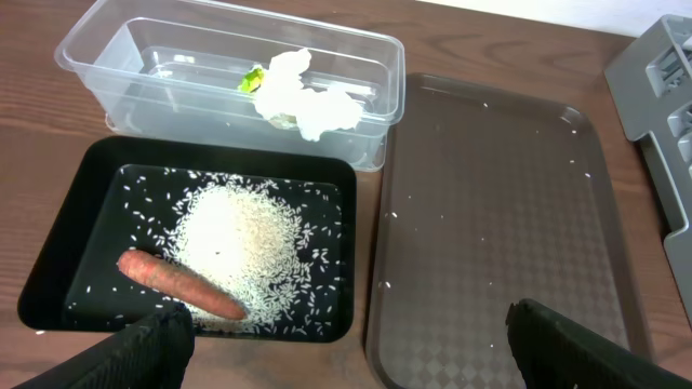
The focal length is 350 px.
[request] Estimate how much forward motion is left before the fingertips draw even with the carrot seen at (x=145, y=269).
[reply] 7.1 inches.
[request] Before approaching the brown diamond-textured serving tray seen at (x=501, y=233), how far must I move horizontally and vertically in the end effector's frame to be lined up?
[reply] Right: 7.1 inches, then down: 5.9 inches.
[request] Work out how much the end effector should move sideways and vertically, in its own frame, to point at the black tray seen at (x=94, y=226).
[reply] Left: 10.0 inches, then down: 4.3 inches.
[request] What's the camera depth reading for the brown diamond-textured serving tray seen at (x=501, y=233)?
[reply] 16.2 inches.
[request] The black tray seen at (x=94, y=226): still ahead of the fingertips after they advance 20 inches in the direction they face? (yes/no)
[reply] No.
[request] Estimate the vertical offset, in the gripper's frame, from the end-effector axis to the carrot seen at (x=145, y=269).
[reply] Down: 4.9 inches.
